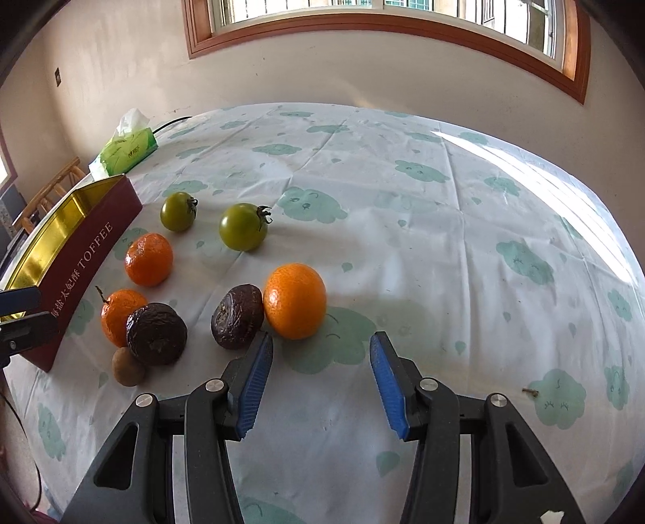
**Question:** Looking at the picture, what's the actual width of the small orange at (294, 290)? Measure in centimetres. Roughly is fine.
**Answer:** 3 centimetres

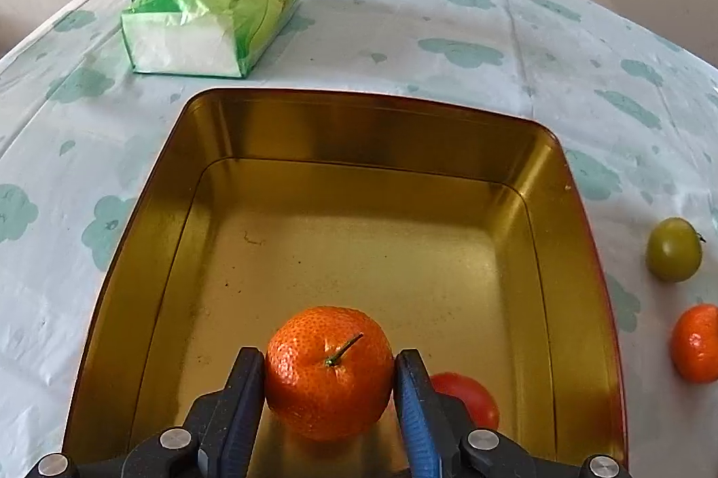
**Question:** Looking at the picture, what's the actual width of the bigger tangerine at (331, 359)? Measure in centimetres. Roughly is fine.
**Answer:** 3 centimetres

